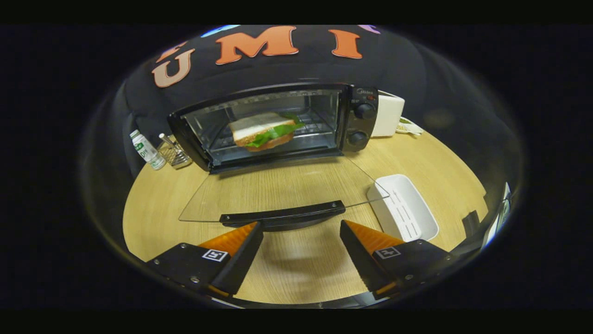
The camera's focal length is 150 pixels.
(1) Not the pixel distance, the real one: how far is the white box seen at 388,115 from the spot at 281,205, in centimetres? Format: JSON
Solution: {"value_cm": 35.2}
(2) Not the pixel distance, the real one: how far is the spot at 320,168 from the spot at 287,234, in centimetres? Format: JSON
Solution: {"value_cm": 16.7}
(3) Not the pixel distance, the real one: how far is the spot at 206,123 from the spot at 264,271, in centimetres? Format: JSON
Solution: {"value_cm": 33.5}
